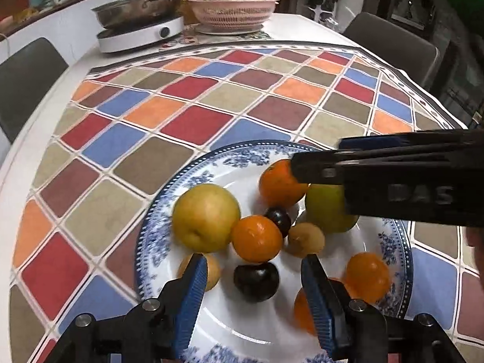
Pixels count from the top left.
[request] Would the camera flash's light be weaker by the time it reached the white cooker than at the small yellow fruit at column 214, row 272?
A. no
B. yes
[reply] B.
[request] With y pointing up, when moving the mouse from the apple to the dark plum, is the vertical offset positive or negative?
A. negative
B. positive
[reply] A.
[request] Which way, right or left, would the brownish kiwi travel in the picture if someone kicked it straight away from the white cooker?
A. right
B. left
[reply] A.
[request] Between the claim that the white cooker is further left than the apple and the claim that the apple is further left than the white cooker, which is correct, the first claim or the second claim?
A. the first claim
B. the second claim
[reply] A.
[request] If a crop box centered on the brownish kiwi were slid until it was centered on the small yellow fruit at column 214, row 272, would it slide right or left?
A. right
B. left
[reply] B.
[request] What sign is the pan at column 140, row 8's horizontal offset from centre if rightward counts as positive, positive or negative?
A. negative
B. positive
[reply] A.
